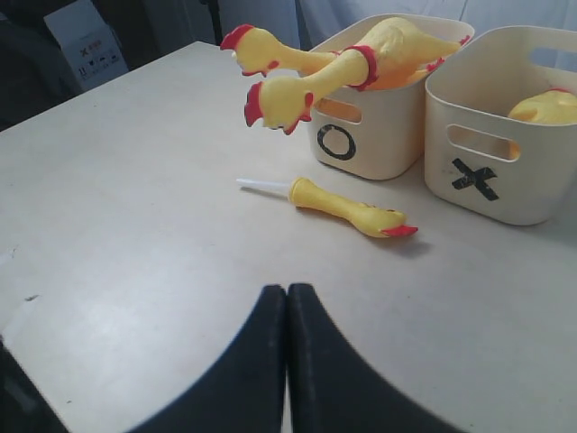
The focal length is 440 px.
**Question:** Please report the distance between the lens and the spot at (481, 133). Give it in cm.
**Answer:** Looks like 49.0 cm.

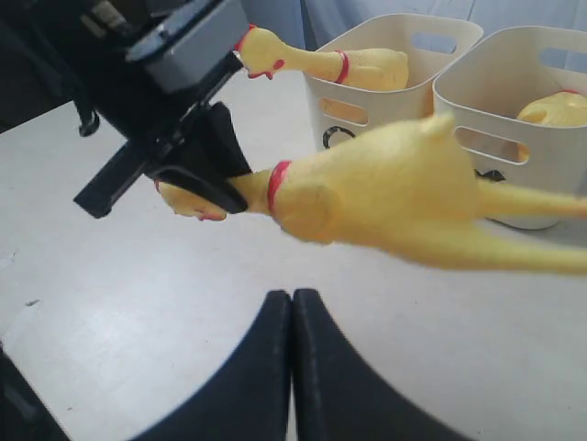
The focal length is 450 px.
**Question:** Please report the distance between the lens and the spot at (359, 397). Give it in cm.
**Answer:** Looks like 6.9 cm.

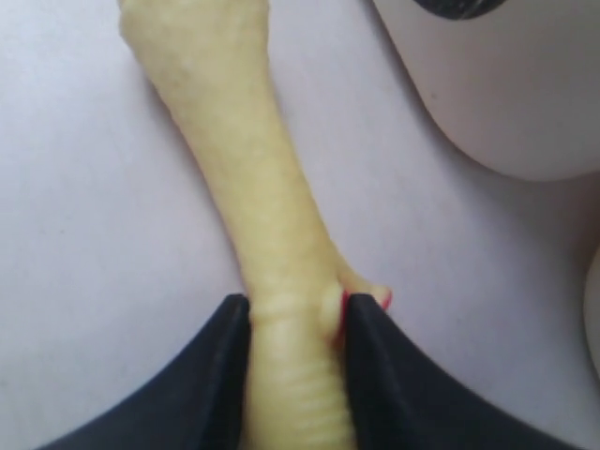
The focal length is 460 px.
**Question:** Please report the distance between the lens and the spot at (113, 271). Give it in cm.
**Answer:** Looks like 11.9 cm.

